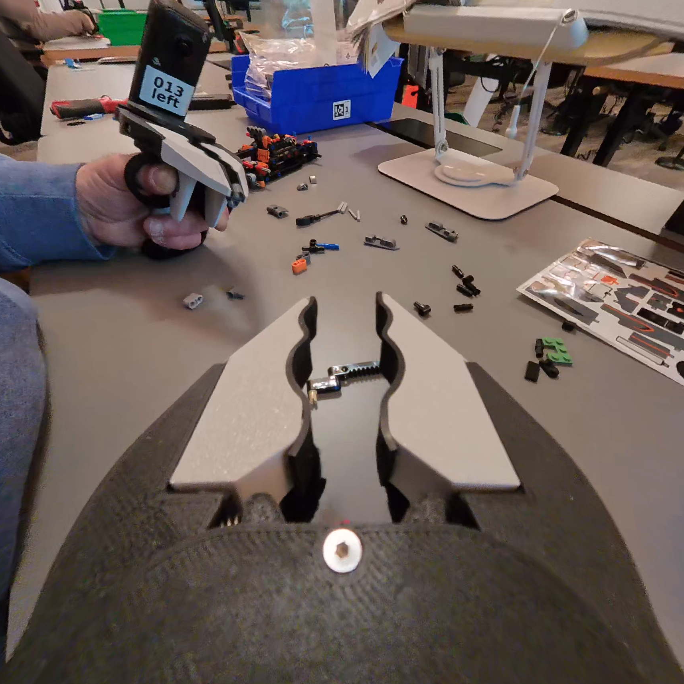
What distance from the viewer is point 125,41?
1436 mm

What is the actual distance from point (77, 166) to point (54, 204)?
0.040 m

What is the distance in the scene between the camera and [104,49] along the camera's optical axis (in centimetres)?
136.0

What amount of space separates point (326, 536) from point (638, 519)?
204 mm

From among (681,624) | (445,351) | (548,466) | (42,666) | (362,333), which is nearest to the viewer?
(42,666)

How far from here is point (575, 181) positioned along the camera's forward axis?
0.457m

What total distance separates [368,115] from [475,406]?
0.763m

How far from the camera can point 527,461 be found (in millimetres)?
68

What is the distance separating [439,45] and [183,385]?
0.465 meters

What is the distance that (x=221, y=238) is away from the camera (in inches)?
14.19

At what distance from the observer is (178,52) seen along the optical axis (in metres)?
0.263

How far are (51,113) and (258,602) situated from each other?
1.117 metres

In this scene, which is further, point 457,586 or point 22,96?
point 22,96

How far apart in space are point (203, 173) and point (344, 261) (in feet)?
0.494

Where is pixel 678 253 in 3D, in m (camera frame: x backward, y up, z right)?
(-0.332, 0.095, 0.358)

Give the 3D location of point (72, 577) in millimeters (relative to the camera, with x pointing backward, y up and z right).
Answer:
(-52, -36, -41)

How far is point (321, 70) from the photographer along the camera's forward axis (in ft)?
1.800

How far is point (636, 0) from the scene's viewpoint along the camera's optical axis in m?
0.245

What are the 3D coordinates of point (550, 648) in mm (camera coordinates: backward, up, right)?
(-42, -39, 26)

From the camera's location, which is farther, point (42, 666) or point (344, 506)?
point (344, 506)

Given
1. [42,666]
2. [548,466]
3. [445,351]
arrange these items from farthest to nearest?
[445,351] → [548,466] → [42,666]

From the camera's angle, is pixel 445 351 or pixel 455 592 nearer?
pixel 455 592

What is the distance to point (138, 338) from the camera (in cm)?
25.9
